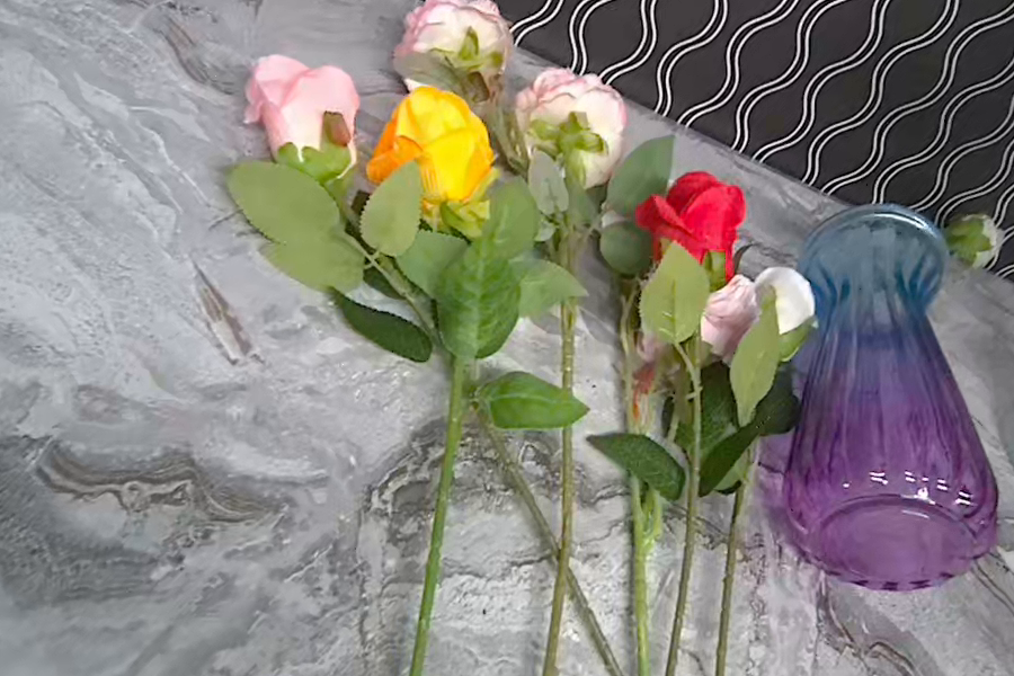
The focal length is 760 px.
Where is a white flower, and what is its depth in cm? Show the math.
Pixel: (570, 109)
Edge pixels: (529, 84), (620, 153)
Size in pixels = sqrt((620 - 529)^2 + (153 - 84)^2) = 114 px
Physical size: about 6.9 cm
Depth = focal length * physical size / size in pixels = 760 * 6.9 / 114 = 46.0 cm
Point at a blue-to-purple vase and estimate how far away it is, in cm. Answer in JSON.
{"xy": [886, 498], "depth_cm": 37.1}
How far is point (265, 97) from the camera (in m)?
0.367
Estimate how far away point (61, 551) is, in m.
0.264
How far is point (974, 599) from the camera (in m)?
0.482
